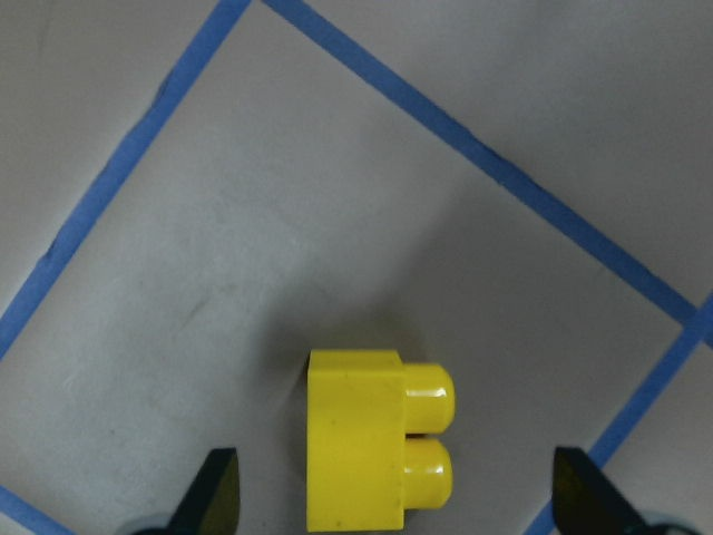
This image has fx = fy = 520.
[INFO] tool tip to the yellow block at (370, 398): 3.1 centimetres
